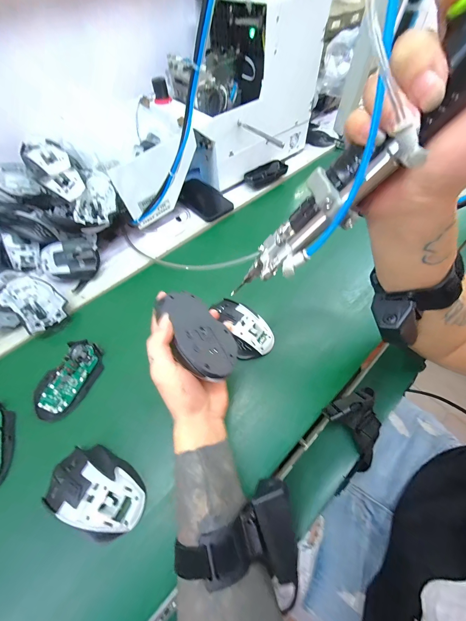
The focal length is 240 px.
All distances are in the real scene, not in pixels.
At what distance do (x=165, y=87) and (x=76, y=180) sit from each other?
0.929 ft

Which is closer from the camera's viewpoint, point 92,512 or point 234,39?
point 92,512

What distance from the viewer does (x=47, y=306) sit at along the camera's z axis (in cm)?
42.7

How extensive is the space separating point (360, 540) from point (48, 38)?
93.7 cm

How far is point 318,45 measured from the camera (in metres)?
0.491

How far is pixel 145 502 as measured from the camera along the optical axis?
0.290 metres

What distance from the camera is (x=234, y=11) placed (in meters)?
0.447

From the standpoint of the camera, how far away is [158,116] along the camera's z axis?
500 millimetres

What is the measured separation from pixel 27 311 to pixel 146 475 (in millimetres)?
327

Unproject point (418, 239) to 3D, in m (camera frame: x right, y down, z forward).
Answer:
(0.144, -0.055, 0.189)

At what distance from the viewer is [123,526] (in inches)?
10.66

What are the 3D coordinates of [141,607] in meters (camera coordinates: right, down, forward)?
(-0.095, 0.310, 0.255)

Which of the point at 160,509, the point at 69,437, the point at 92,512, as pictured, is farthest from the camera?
the point at 69,437

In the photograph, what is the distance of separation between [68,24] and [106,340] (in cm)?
54.3

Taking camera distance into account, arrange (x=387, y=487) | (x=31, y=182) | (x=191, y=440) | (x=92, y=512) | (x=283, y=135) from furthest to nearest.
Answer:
(x=283, y=135), (x=31, y=182), (x=387, y=487), (x=92, y=512), (x=191, y=440)

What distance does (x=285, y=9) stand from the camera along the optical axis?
40.3cm

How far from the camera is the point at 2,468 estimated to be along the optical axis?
1.018 feet

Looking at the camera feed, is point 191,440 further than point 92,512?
No

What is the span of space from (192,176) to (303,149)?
1.079 feet

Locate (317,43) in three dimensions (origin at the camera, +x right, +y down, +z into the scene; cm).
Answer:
(17.0, -53.5, 48.9)

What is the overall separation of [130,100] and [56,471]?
2.231ft

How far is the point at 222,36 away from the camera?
19.36 inches

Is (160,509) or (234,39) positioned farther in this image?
(234,39)
